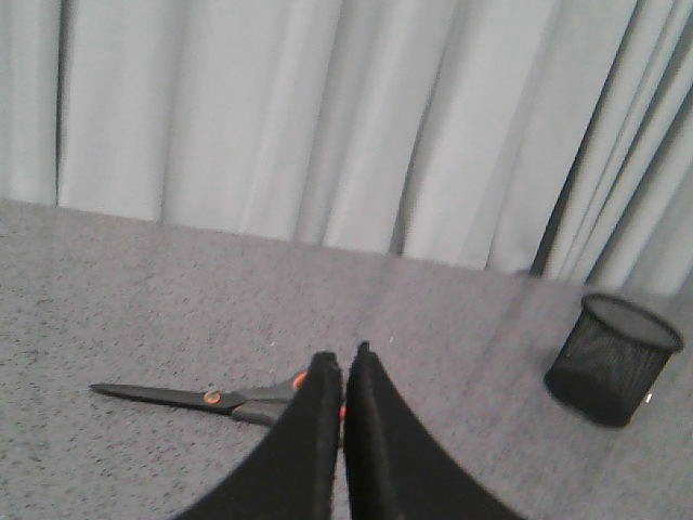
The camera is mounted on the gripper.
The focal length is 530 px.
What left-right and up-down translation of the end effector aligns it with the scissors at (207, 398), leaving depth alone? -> left 95 mm; down 165 mm
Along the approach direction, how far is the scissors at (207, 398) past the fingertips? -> 218 mm
